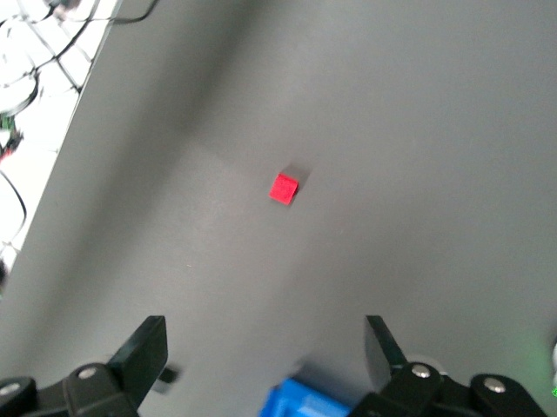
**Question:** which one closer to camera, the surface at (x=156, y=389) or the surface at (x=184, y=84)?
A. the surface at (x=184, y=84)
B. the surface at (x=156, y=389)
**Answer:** A. the surface at (x=184, y=84)

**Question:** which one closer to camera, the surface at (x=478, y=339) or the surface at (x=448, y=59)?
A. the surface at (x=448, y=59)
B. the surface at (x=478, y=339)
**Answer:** A. the surface at (x=448, y=59)

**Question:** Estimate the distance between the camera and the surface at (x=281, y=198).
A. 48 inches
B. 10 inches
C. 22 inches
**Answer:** C. 22 inches

